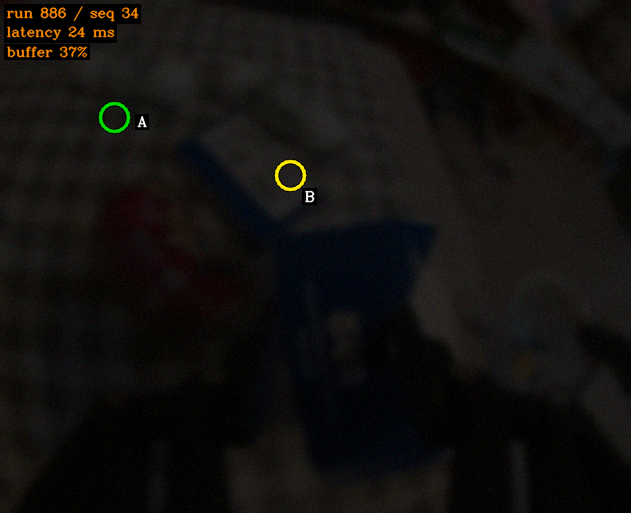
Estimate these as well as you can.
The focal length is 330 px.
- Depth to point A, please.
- 210 millimetres.
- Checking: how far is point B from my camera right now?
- 210 millimetres.
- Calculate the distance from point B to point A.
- 152 millimetres.
